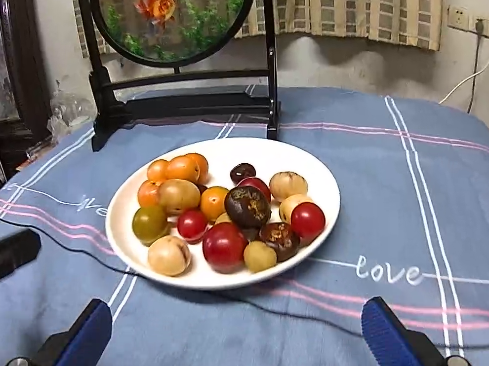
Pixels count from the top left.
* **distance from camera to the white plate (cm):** 39
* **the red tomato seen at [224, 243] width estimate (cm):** 4
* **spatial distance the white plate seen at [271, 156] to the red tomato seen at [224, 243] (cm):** 18
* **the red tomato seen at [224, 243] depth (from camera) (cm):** 26
